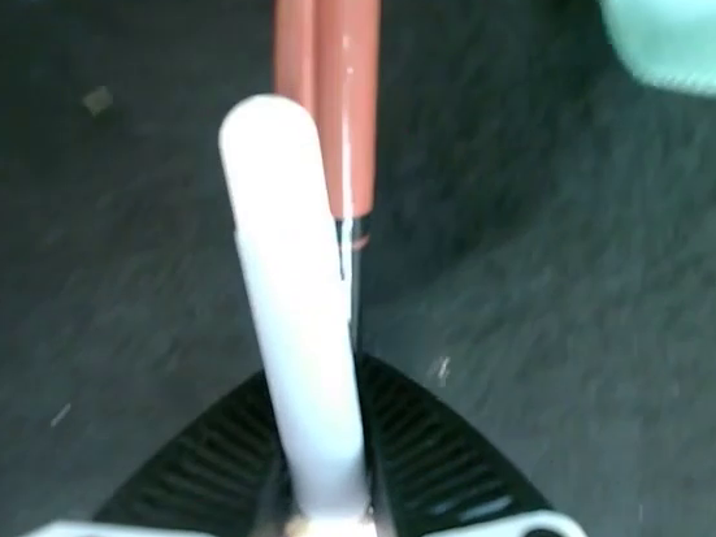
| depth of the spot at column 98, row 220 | 12.3 cm |
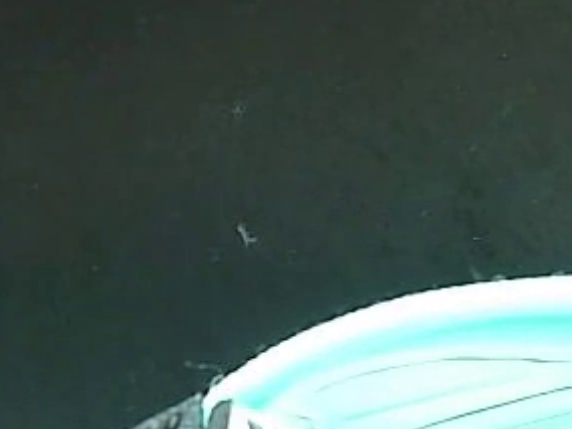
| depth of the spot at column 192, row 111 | 29.7 cm |
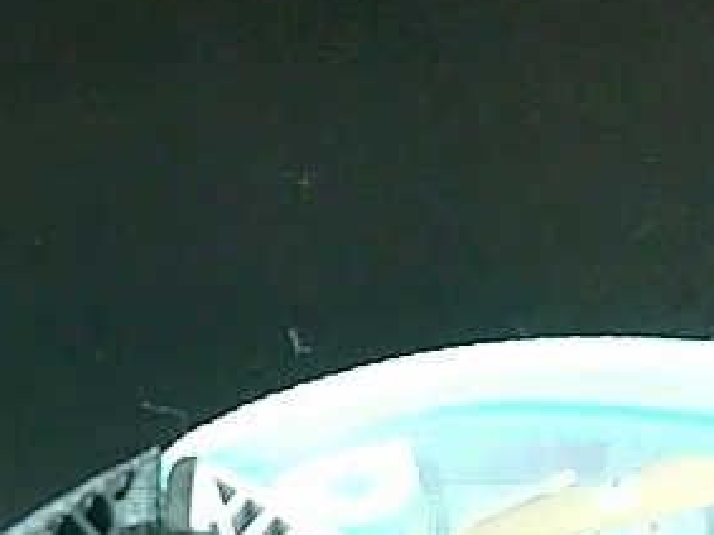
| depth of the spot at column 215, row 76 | 27.6 cm |
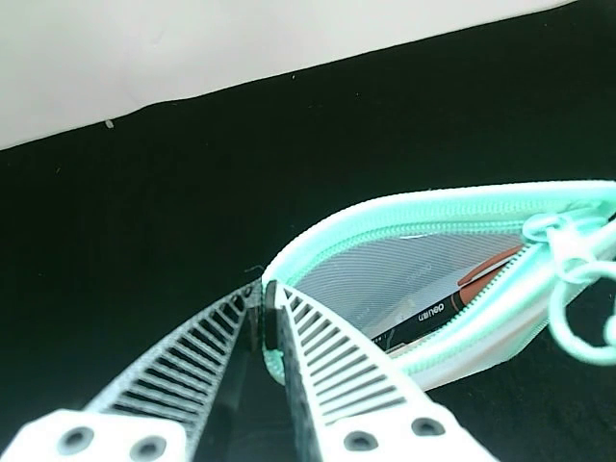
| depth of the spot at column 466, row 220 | 14.5 cm |
